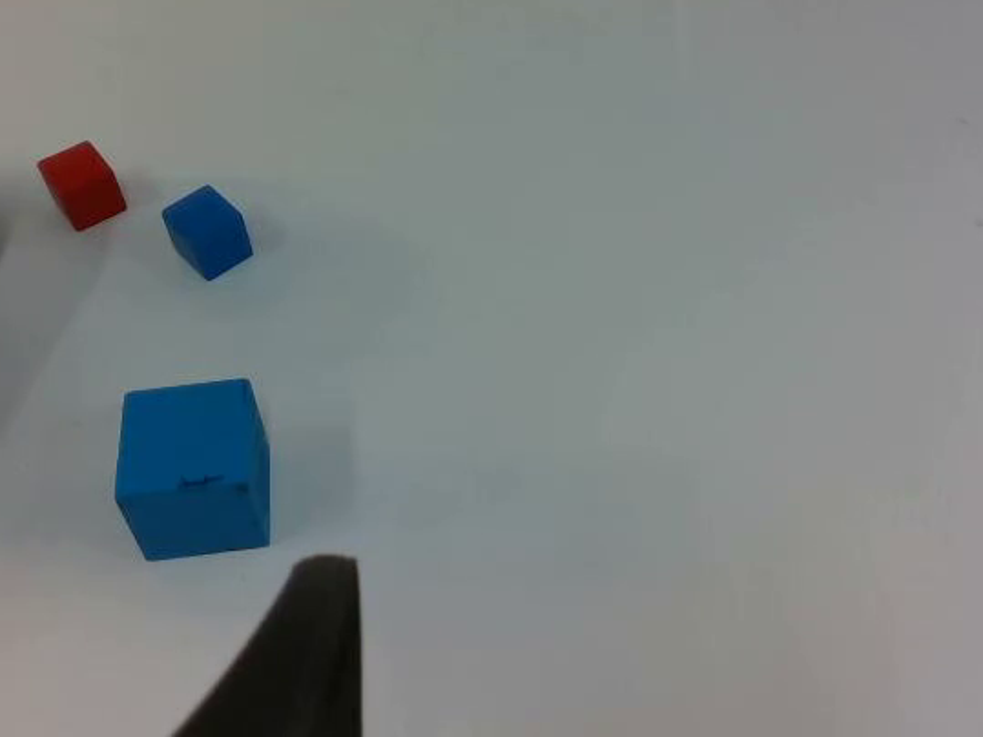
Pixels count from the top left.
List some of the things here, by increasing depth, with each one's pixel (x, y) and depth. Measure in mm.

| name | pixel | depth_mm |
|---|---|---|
| blue cube | [194, 466] | 412 |
| blue cube | [203, 227] | 526 |
| red cube | [79, 179] | 553 |

